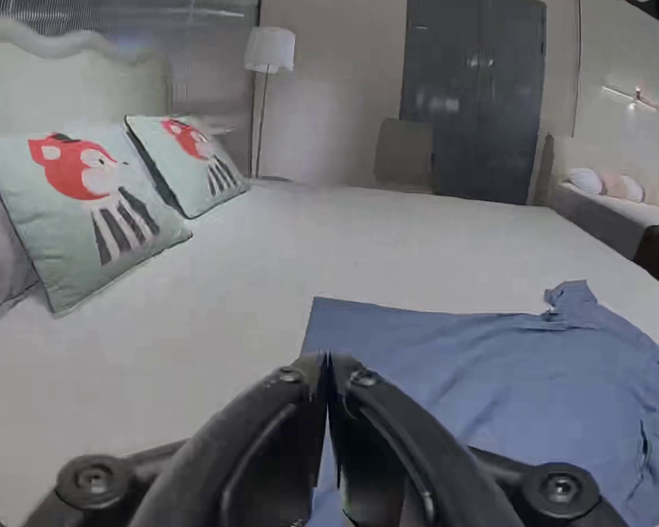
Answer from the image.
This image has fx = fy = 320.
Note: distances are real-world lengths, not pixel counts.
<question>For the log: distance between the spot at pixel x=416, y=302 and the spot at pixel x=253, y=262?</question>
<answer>Somewhere around 34.8 cm.</answer>
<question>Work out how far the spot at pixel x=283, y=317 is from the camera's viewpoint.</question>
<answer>Maybe 51.3 cm.</answer>
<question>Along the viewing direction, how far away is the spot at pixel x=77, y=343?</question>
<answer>37.9 cm.</answer>
